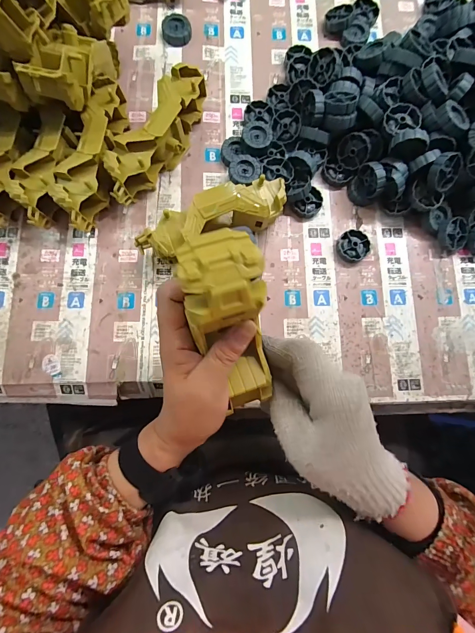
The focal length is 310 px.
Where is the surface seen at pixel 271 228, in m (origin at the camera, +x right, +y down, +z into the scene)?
(0.043, -0.111, 0.393)

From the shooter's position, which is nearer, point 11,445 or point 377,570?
point 377,570

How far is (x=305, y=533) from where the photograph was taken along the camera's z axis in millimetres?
253

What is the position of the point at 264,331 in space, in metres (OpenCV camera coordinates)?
(0.031, 0.017, 0.368)

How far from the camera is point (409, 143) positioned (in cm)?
34.2

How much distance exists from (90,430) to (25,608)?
0.213m

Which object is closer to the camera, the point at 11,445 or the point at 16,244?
the point at 16,244

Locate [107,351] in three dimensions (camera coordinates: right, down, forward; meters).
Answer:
(-0.152, 0.040, 0.363)

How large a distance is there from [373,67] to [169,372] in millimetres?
448

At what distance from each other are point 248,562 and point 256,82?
0.545m

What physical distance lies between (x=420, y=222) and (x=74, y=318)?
44.5cm

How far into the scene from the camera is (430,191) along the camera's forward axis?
1.205ft

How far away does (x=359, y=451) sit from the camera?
9.16 inches

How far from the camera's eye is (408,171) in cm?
36.0

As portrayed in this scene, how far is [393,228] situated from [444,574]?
35.4 cm

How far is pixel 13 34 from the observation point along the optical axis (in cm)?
27.7

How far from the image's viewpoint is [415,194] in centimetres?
36.9

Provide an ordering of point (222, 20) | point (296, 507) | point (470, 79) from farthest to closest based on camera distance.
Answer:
point (222, 20) → point (470, 79) → point (296, 507)

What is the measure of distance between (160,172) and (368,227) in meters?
0.274

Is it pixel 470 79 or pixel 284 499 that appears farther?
pixel 470 79

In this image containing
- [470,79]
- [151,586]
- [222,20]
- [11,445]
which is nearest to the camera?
[151,586]

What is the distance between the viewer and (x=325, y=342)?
0.373 meters

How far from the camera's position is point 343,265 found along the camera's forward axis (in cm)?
39.0
